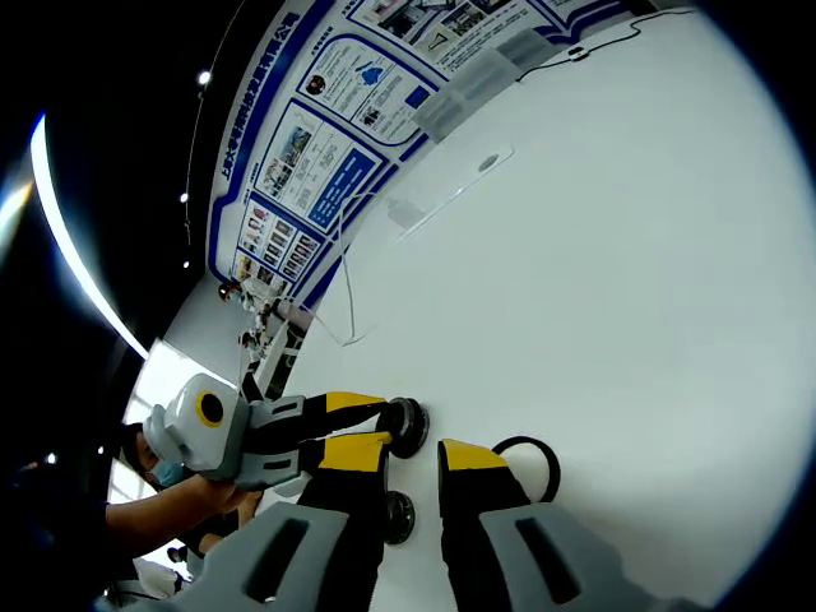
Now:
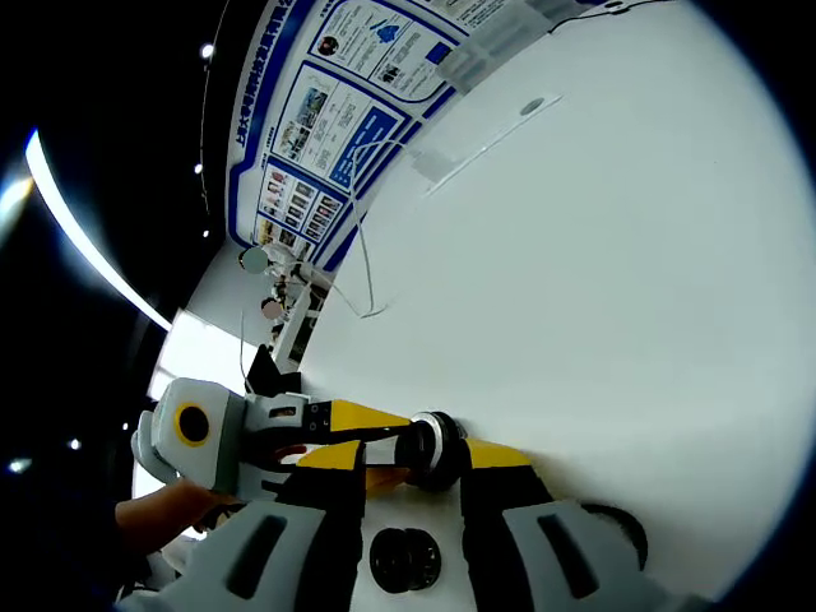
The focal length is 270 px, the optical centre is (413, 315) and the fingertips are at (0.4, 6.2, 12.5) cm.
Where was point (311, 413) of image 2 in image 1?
[310, 405]
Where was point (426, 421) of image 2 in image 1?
[400, 403]
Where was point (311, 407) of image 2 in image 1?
[310, 400]
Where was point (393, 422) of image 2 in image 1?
[374, 401]
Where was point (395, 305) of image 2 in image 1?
[374, 333]
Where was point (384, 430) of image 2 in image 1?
[367, 407]
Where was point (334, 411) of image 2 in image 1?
[329, 399]
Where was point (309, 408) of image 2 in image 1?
[308, 401]
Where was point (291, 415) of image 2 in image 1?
[292, 408]
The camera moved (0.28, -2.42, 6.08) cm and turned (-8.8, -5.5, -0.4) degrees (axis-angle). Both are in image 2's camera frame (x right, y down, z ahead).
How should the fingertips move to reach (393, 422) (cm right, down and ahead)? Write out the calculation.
In image 1: (374, 401)
Lens distortion: small
Corrected for the turn = (374, 401) rotated by (8.8, 5.5, 0.4) degrees = (401, 356)
Parallax in y = 356 - 422 = -66 px
Pixels from centre = 356 - 315 = 41 px
Depth = (focal length * move down - pixels from centre * move ahead) / parallax = (270 * (-2.42) - 41 * 6.08) / (-66) = (-653.4 - 249.28) / (-66) = -902.68 / (-66) = 13.7 cm
Right of the camera: about -1.1 cm
Down from the camera: about 5.8 cm
From the fingertips = (right, down, depth) - fingertips = (-1.1, 5.8, 13.7) - (0.4, 6.2, 12.5) = (-1.5, -0.4, 1.2) cm
Between the fingers? maybe
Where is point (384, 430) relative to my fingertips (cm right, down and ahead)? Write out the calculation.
In image 1: (367, 407)
Lens distortion: small
Corrected for the turn = (367, 407) rotated by (8.8, 5.5, 0.4) degrees = (394, 362)
Parallax in y = 362 - 430 = -68 px
Pixels from centre = 362 - 315 = 47 px
Depth = (focal length * move down - pixels from centre * move ahead) / parallax = (270 * (-2.42) - 47 * 6.08) / (-68) = (-653.4 - 285.76) / (-68) = -939.16 / (-68) = 13.8 cm
Right of the camera: about -1.6 cm
Down from the camera: about 6.3 cm
From the fingertips = (right, down, depth) - fingertips = (-1.6, 6.3, 13.8) - (0.4, 6.2, 12.5) = (-2.0, 0.1, 1.3) cm
Between the fingers? maybe
